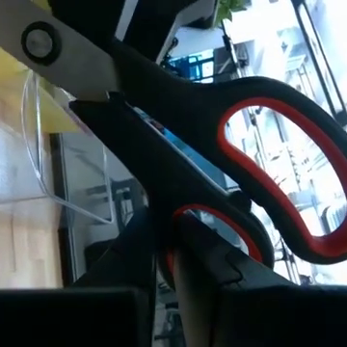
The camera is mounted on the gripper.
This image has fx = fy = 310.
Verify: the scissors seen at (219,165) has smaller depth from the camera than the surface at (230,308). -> no
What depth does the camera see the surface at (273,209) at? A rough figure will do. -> about 10 cm
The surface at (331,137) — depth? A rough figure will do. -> about 10 cm
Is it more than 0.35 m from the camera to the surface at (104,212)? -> yes
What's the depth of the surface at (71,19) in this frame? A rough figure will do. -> about 9 cm
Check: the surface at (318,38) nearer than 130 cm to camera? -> no
